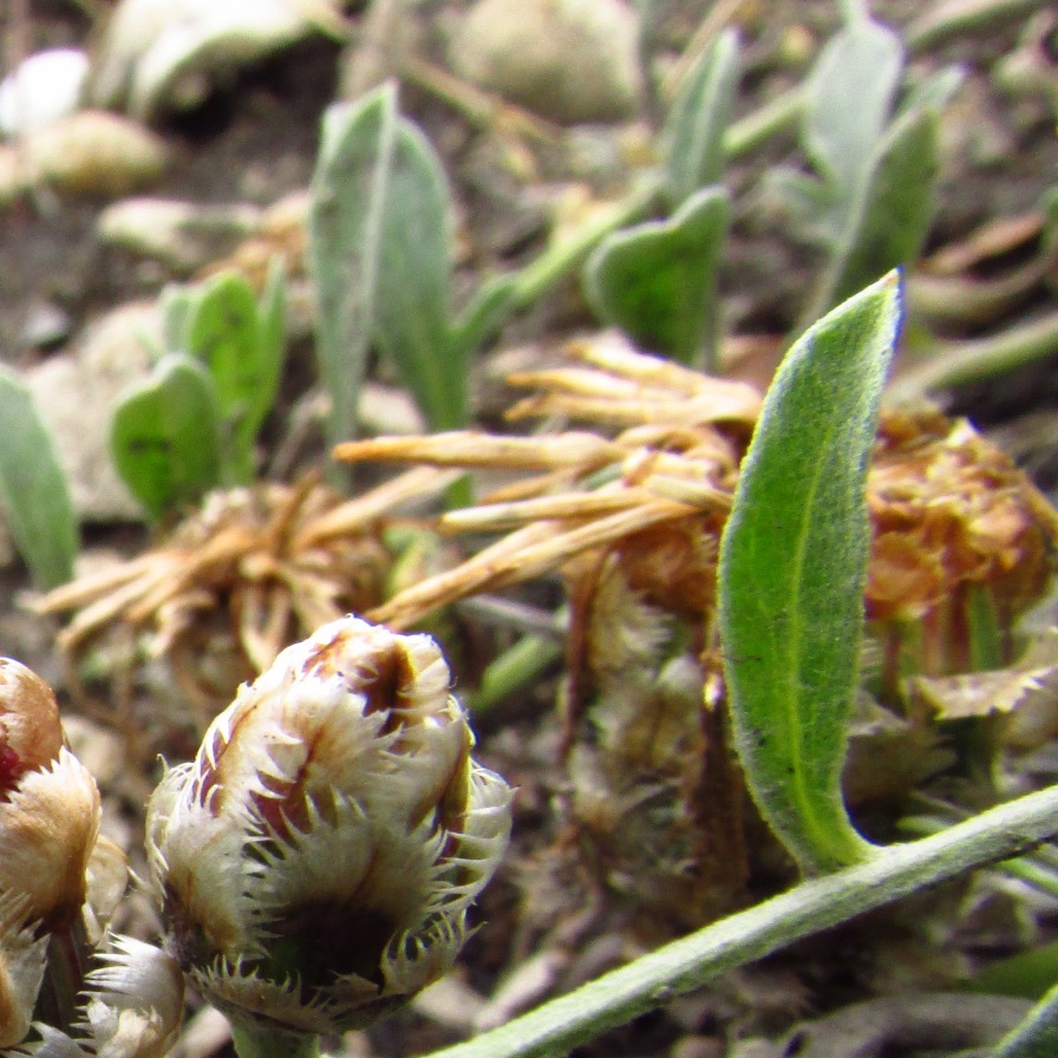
1. Can you tell how far the green leaf at (804, 576) is from the camera? [millimeters]
52 mm.
2. Can you tell how far the surface at (841, 952) is from the camera? [millimeters]
65 mm.
3. Can you tell how far the surface at (390, 955) is from the camera? [millimeters]
48 mm.
4. Can you tell how far the surface at (626, 644) is from the camera? [millimeters]
63 mm.
